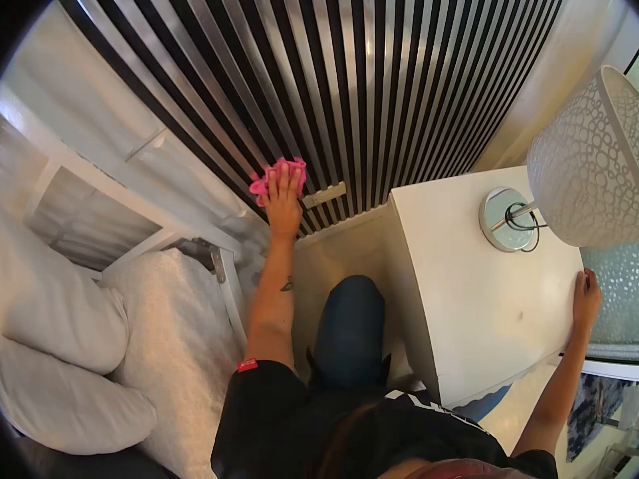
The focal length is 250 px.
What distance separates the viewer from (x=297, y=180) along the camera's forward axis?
0.48 meters

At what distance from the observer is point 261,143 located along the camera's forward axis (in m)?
0.39

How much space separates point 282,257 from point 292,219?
83 millimetres

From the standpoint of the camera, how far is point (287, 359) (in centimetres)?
30.2

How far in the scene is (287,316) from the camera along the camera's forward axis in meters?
0.41

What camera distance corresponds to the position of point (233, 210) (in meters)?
0.54

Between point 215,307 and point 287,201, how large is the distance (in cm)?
25.0

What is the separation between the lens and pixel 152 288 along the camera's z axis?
327 millimetres

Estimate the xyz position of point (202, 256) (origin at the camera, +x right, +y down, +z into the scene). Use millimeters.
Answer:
(-337, 45, 648)

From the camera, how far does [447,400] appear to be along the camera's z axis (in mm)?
294

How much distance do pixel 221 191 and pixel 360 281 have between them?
1.364 feet

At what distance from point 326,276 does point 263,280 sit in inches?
17.76

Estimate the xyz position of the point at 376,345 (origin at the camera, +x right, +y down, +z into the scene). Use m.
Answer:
(0.137, 0.261, 0.556)

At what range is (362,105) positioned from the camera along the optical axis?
0.72m

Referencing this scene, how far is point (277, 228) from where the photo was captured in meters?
0.50

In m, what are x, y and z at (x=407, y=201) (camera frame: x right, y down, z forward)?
(0.142, -0.062, 0.379)
